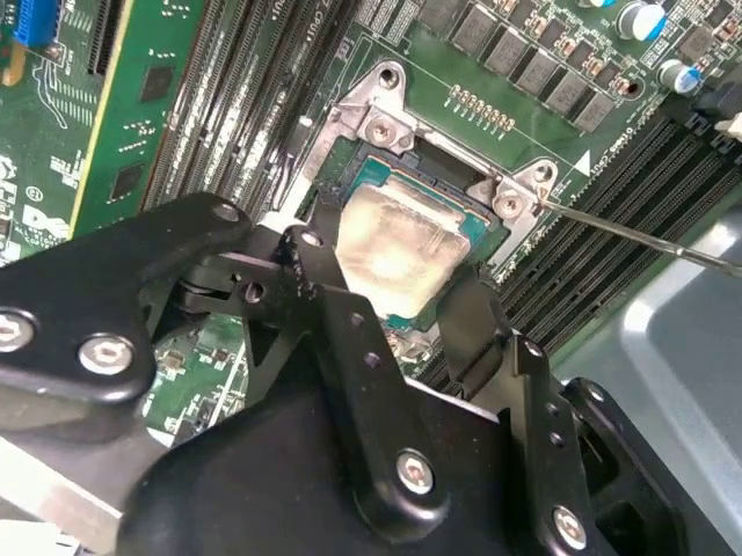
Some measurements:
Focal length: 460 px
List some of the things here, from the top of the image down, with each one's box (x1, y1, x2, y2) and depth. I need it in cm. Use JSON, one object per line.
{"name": "green motherboard", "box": [0, 0, 742, 445], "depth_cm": 13.0}
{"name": "silver blue capacitor", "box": [617, 0, 667, 42], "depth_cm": 11.2}
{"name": "black memory slot", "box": [87, 0, 125, 76], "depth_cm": 11.3}
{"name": "silver blue capacitor", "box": [657, 59, 703, 95], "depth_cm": 12.0}
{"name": "black memory slot", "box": [501, 102, 742, 353], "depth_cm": 14.2}

